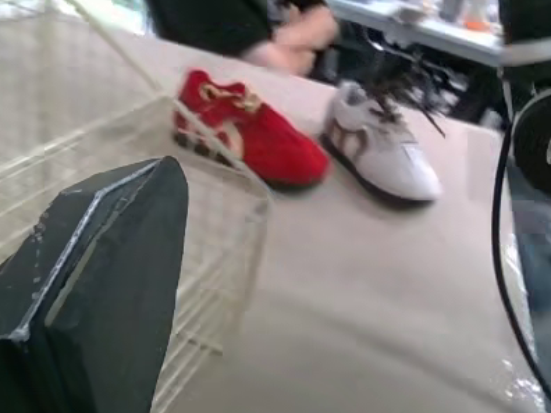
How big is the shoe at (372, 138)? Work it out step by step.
Actual size ~ 14.0 cm
Edge pixels: (332, 100), (436, 199)
Apparent size = sqrt((436 - 332)**2 + (199 - 100)**2) = 144 px
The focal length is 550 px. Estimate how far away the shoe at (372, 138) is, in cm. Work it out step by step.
Distance from the camera = focal length * actual size / apparent size = 550 * 14.0 / 144 = 53.5 cm
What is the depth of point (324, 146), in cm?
54.9
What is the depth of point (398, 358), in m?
0.32
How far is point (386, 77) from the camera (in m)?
0.55
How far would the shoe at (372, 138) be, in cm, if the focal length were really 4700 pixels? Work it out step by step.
Distance from the camera = focal length * actual size / apparent size = 4700 * 14.0 / 144 = 456.9 cm
